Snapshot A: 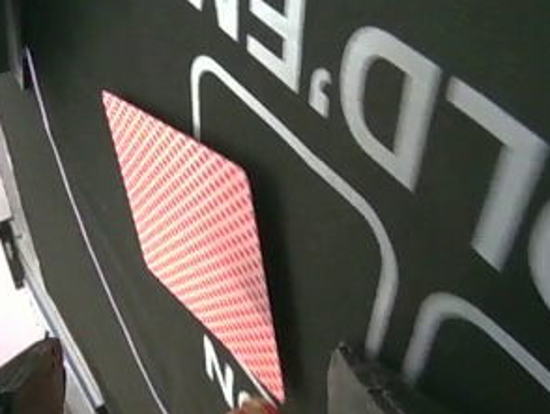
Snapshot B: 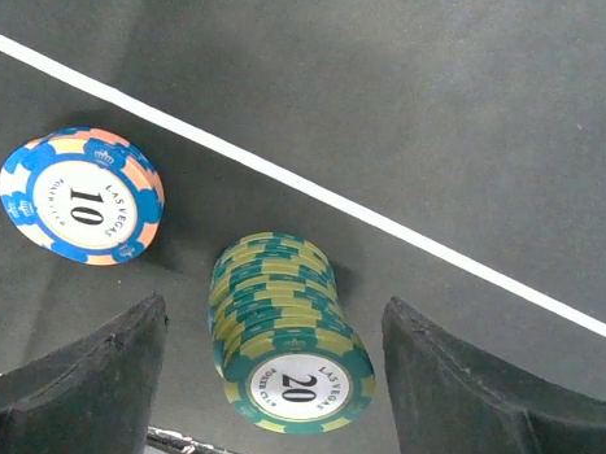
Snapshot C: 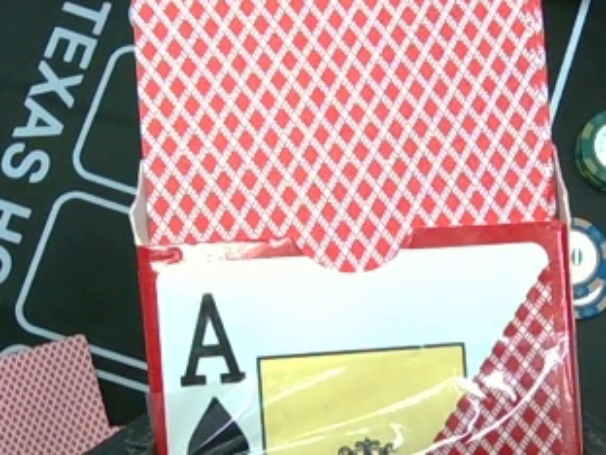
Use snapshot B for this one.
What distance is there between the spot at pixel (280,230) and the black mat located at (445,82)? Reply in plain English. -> Roughly 2.5 in.
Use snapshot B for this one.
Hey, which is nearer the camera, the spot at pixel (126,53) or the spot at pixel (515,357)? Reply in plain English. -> The spot at pixel (126,53) is in front.
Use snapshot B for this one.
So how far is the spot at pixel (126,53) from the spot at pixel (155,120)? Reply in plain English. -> Around 0.7 in.
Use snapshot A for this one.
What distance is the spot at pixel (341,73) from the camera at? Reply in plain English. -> Roughly 4.6 in.
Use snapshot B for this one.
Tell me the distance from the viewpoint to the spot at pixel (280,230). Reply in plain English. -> The spot at pixel (280,230) sits about 6.2 in away.
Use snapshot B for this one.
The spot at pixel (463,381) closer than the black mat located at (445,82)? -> yes
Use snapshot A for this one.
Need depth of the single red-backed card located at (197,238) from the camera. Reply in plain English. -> Maybe 7.6 in.
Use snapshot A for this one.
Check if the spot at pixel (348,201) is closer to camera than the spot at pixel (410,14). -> no
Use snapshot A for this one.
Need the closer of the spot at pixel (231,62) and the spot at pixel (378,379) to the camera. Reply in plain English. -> The spot at pixel (378,379), by the look of it.
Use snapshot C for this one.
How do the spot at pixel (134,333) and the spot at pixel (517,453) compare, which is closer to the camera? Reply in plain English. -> The spot at pixel (517,453) is closest.
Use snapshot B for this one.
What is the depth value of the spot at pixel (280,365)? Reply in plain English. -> About 5.0 in.
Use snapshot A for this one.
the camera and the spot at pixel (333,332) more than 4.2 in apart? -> yes
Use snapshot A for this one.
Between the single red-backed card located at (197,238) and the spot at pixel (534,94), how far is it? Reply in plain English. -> Looks like 4.7 in.
